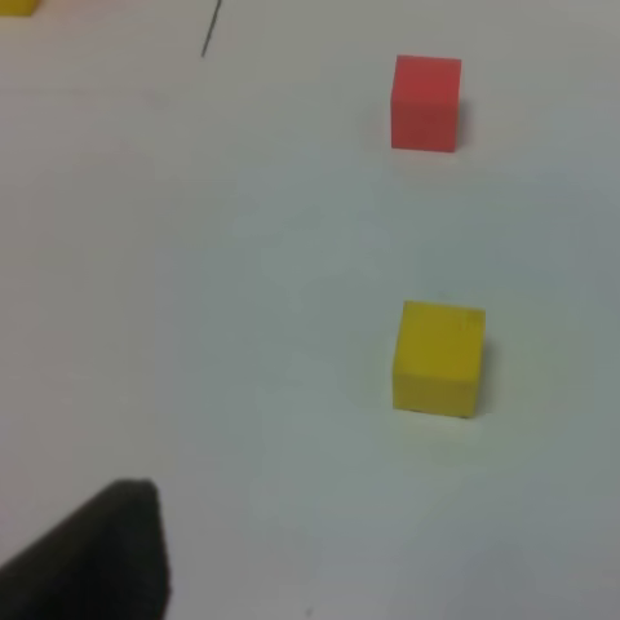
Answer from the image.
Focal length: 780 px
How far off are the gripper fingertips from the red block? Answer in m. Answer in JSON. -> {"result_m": 0.39}
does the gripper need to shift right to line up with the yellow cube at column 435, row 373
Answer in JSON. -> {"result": true}
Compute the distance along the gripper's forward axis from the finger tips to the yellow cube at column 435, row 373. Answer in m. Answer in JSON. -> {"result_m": 0.22}
